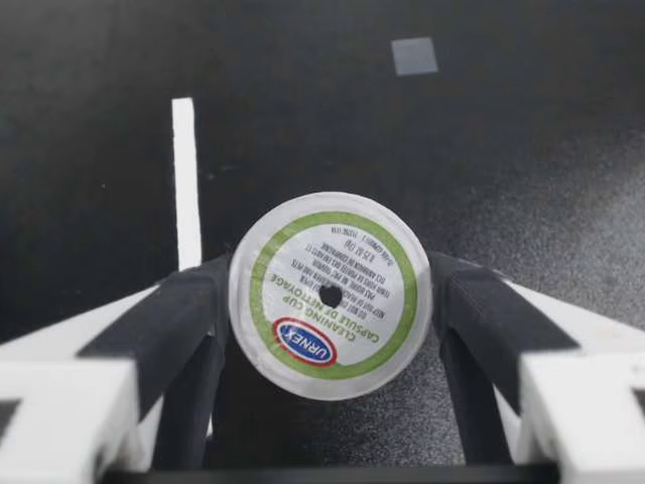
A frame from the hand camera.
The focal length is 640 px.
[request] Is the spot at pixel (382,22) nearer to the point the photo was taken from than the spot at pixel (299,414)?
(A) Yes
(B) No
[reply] B
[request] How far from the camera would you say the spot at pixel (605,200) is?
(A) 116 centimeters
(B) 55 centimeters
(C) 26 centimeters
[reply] C
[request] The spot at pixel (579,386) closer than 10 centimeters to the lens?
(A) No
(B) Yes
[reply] B
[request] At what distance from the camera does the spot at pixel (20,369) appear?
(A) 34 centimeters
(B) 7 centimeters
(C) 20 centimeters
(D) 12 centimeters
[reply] B
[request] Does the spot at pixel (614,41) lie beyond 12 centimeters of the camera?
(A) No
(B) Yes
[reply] B
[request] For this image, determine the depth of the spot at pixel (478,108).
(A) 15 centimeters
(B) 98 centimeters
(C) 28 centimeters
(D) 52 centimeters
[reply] C
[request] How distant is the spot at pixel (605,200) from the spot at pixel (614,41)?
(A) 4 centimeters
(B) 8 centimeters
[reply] B
